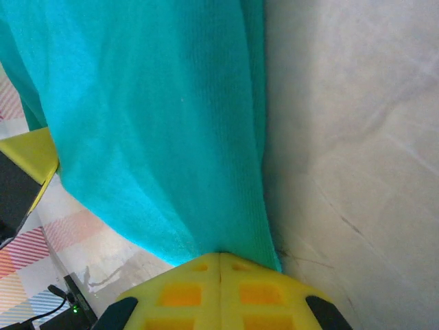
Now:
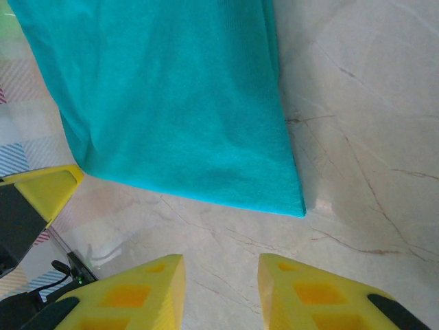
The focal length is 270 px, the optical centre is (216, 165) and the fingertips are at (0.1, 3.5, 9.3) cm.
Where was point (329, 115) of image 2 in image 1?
[326, 264]
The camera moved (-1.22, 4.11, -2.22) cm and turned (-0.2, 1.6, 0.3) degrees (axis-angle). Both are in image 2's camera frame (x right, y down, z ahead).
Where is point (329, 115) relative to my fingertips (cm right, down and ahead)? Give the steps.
Same point in image 1: (326, 264)
Lens distortion: small
With the camera's turn undone = (326, 264) rotated by (0.2, -1.6, -0.3) degrees = (318, 261)
Parallax in y = 261 - 115 = 146 px
Pixels from centre = 261 - 165 = 96 px
Depth = (focal length * move down - pixels from centre * move ahead) / parallax = (270 * 4.11 - 96 * (-2.22)) / 146 = (1109.7 - (-213.12)) / 146 = 1322.82 / 146 = 9.1 cm
Right of the camera = (x - centre x) * depth / focal length = (329 - 216) * 9.1 / 270 = 3.8 cm
Down from the camera = (y - centre y) * depth / focal length = (115 - 165) * 9.1 / 270 = -1.7 cm
From the fingertips = (right, down, depth) - fingertips = (3.8, -1.7, 9.1) - (0.1, 3.5, 9.3) = (3.7, -5.2, -0.2) cm
Between the fingers? no
